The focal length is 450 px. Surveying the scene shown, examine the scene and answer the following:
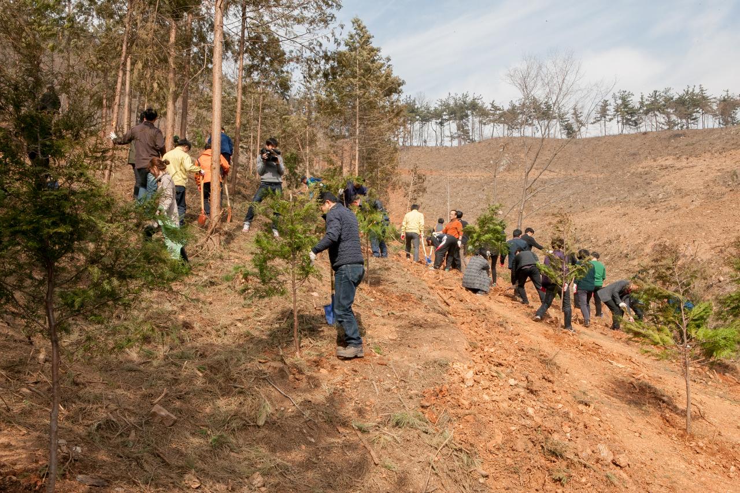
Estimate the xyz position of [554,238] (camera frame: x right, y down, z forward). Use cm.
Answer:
(396, -17, 968)

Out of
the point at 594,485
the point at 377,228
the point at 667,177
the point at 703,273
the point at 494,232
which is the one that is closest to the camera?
the point at 594,485

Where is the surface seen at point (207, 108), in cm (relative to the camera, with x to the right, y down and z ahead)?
(-607, -517, 1686)

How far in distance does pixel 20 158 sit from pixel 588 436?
18.3ft

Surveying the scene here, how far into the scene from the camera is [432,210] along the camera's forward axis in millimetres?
41000

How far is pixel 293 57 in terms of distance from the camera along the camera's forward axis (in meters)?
9.98

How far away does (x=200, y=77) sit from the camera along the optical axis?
10.7 meters

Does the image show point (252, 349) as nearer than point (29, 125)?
No

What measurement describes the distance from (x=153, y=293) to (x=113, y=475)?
3514 millimetres

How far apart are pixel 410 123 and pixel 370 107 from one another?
4872 centimetres

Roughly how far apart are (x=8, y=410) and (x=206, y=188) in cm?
630

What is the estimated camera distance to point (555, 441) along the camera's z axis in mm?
4672

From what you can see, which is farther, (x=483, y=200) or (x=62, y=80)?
(x=483, y=200)

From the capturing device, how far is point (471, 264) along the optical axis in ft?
34.6

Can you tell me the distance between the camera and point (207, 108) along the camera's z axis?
1688cm

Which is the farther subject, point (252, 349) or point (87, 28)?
point (87, 28)

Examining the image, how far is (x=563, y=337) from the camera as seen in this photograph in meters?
8.42

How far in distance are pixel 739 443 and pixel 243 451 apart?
18.6 ft

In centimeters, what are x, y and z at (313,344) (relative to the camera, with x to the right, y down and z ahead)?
(-74, 127, 583)

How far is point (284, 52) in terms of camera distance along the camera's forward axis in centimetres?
1053

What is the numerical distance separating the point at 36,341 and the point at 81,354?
2076mm

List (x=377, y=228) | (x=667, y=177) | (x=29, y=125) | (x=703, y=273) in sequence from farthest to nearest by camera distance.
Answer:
(x=667, y=177)
(x=377, y=228)
(x=703, y=273)
(x=29, y=125)

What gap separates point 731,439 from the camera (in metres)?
5.45
